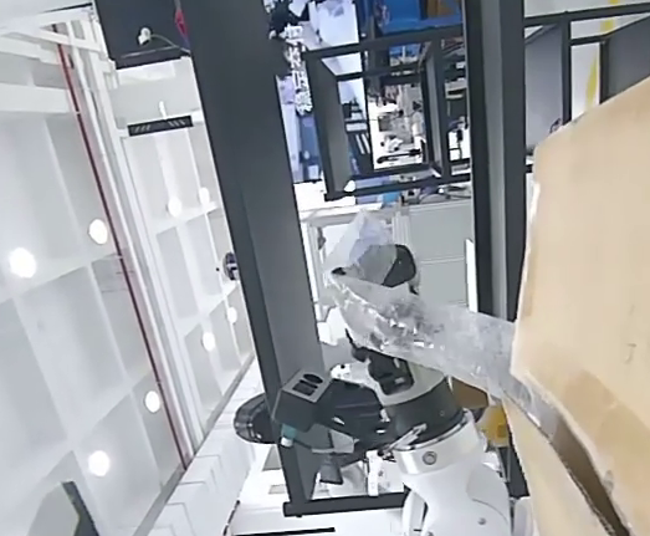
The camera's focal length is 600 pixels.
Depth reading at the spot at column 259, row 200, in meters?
around 0.822 m

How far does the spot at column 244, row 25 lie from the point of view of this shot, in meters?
around 0.865 m

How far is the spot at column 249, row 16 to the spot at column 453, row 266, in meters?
around 2.929 m

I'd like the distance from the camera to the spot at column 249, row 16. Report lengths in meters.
around 0.883 m

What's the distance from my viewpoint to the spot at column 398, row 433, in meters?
around 0.458 m

